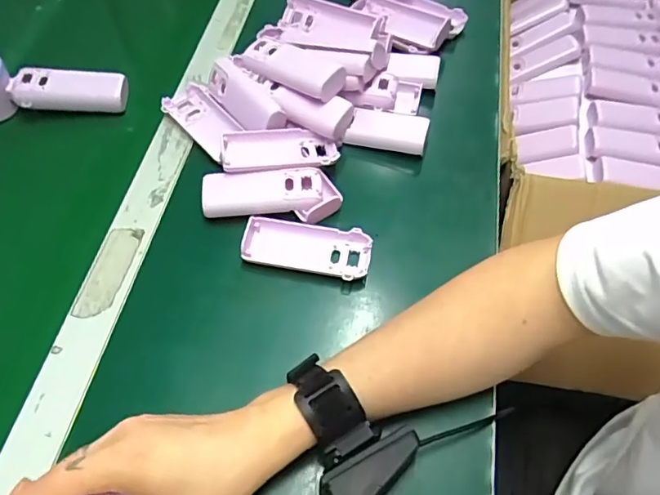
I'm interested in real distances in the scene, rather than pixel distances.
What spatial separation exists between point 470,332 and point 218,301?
0.20m

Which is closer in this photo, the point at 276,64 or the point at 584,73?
the point at 276,64

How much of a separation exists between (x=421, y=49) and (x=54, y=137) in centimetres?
40.4

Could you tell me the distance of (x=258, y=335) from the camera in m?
0.41

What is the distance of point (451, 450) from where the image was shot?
14.63 inches

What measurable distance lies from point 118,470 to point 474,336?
0.23 metres

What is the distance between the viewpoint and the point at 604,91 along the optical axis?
2.025 ft

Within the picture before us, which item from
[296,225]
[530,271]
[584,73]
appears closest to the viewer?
[530,271]

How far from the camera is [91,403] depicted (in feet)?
1.26

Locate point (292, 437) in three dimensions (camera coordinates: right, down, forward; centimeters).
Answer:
(-2.3, 11.7, 32.2)

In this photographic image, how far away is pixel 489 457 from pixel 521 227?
0.748ft

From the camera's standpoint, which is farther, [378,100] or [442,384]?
[378,100]

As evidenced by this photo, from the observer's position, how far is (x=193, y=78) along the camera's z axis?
0.56m

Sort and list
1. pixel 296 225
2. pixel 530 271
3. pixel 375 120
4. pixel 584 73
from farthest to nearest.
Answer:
pixel 584 73, pixel 375 120, pixel 296 225, pixel 530 271

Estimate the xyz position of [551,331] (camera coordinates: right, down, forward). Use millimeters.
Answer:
(151, 57, 354)

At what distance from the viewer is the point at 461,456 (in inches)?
14.59

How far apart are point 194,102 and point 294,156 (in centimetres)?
13.3

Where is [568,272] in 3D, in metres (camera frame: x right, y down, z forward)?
(0.154, 0.016, 0.335)

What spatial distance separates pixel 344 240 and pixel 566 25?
47.7 centimetres

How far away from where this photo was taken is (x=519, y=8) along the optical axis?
74.3 cm

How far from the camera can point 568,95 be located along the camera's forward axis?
2.029ft

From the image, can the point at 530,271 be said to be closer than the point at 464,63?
Yes

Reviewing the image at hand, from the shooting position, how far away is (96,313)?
42.1 cm
